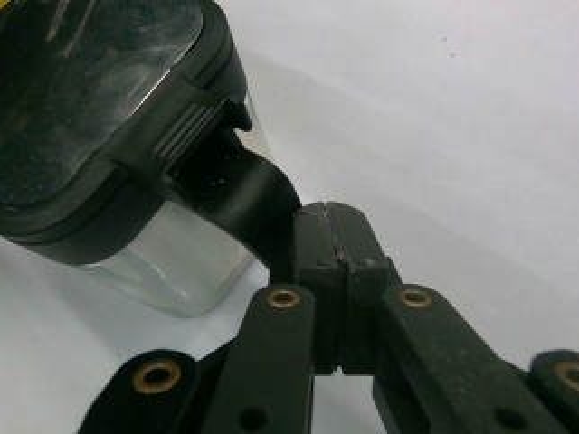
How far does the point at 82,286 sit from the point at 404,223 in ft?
0.458

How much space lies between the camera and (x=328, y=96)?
0.192m

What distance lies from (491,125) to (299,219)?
0.397 feet

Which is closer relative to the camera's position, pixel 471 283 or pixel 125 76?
pixel 125 76

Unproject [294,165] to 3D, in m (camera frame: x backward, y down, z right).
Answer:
(-0.178, -0.023, 0.002)

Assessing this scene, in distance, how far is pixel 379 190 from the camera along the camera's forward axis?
16.3cm

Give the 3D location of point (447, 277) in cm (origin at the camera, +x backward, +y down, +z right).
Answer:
(-14.1, 2.2, 5.7)

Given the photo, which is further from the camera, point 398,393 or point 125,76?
point 125,76

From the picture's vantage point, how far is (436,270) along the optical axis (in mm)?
143

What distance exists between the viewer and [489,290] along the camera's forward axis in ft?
0.448

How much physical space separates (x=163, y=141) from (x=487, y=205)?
12.3cm

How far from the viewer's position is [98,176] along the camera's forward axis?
8.4 cm

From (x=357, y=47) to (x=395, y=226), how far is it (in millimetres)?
104

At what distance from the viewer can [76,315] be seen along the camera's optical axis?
0.166 m

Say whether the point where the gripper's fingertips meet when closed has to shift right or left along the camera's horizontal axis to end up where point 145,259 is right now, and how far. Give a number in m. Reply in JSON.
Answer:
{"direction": "left", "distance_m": 0.051}

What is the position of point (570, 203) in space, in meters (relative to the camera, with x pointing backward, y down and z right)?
(-0.144, -0.005, 0.105)

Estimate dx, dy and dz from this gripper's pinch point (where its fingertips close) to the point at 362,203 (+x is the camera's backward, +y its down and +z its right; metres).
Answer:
(-0.050, -0.012, 0.020)

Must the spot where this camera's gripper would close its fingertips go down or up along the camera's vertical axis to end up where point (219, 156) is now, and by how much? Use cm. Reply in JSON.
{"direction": "up", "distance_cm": 1.9}

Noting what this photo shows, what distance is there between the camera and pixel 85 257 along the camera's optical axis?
0.297ft

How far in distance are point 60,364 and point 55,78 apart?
11.5 centimetres

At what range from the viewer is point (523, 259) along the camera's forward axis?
0.139 meters

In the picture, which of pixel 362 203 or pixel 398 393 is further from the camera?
pixel 362 203

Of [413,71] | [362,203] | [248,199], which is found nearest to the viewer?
[248,199]

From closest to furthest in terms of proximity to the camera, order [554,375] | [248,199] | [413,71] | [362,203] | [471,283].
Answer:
[554,375] < [248,199] < [471,283] < [362,203] < [413,71]

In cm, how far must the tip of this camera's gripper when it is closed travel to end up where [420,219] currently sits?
5.9

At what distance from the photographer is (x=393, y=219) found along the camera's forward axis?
6.14 inches
